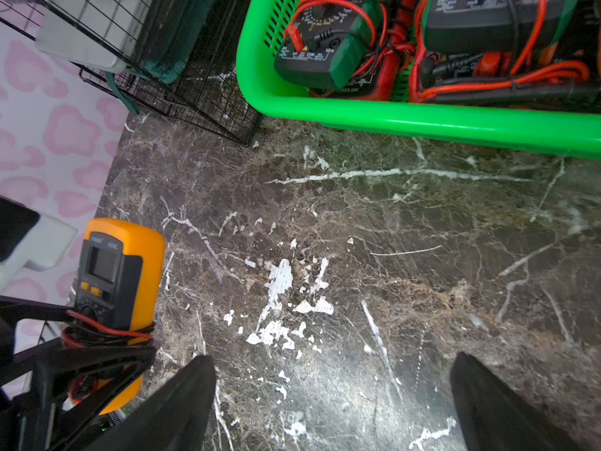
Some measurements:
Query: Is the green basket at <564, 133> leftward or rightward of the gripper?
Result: right
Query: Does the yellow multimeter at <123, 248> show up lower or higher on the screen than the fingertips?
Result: higher
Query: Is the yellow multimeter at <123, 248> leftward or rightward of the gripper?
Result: left
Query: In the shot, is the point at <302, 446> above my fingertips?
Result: no
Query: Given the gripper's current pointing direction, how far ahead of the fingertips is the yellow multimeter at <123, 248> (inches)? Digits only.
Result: 3.9
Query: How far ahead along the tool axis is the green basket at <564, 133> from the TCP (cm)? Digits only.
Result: 6.7
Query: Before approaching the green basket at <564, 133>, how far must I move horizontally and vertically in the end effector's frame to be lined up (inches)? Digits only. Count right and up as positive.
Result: (4.4, 2.8)
